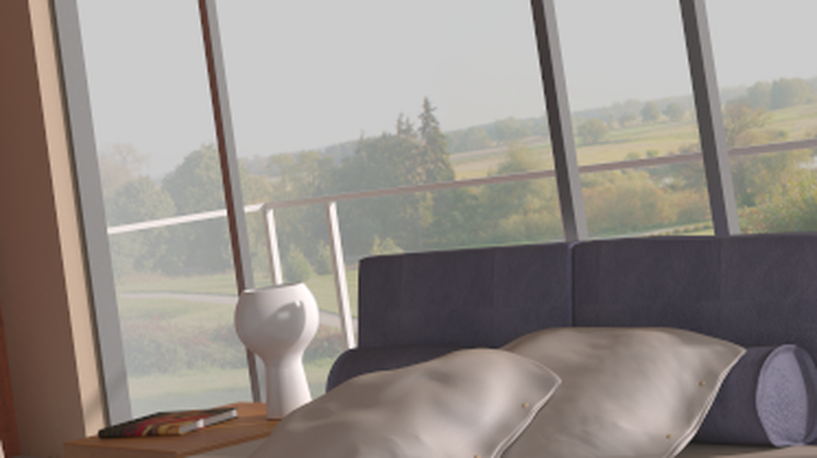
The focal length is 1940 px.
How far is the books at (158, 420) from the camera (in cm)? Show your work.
Edge pixels: (100, 429), (236, 417)
True span ≈ 36.5 cm
Span in pixels = √((236 - 100)² + (429 - 417)²) = 137 px
Depth = focal length × true span / span in pixels = 1940 × 36.5 / 137 = 516.9 cm
